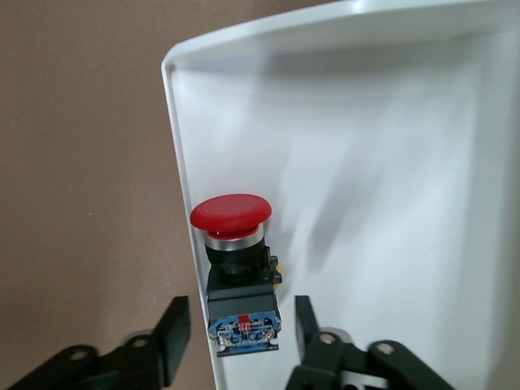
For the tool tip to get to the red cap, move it 0 centimetres to the left, 5 centimetres up and 1 centimetre back.
